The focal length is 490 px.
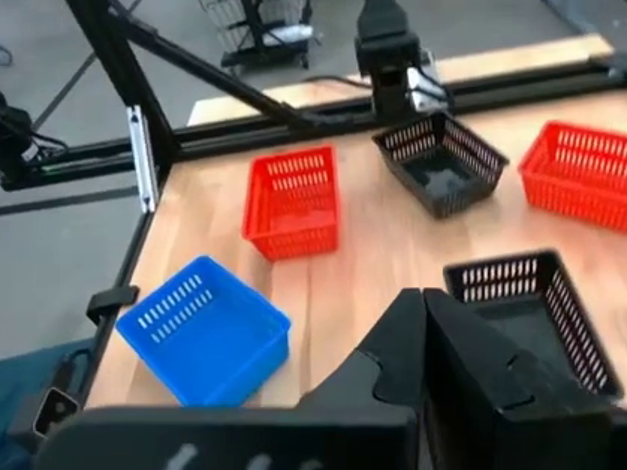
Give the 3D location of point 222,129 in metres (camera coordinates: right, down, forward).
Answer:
(-0.141, -0.166, 0.783)

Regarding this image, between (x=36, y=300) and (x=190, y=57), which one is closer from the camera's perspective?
(x=190, y=57)

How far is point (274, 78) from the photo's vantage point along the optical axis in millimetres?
2500

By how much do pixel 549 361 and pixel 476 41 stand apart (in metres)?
2.401

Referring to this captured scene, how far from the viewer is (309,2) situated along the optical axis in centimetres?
298.6

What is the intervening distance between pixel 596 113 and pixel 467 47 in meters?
1.992

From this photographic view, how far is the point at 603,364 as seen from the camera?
14.03 inches

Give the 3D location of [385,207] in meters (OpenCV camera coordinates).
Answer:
(0.092, -0.035, 0.607)

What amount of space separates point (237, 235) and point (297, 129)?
7.85 inches

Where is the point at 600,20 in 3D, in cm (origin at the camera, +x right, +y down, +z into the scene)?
(150.5, -113.0, 234.6)

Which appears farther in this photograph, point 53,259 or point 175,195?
point 53,259

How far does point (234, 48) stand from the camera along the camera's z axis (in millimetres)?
2564

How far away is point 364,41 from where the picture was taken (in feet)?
2.083

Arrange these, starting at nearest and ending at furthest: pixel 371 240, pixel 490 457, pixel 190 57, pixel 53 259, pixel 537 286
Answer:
pixel 490 457 → pixel 537 286 → pixel 371 240 → pixel 190 57 → pixel 53 259

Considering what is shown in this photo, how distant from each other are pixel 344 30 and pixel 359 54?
7.660ft

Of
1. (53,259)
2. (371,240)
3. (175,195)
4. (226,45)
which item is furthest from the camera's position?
(226,45)

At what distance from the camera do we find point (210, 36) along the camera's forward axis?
3004mm

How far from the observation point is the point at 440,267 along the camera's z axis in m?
0.521

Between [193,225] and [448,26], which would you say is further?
[448,26]

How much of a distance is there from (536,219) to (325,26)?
2.657m

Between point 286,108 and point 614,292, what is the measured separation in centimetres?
48.9

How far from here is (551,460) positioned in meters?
0.044

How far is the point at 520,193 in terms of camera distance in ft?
1.869
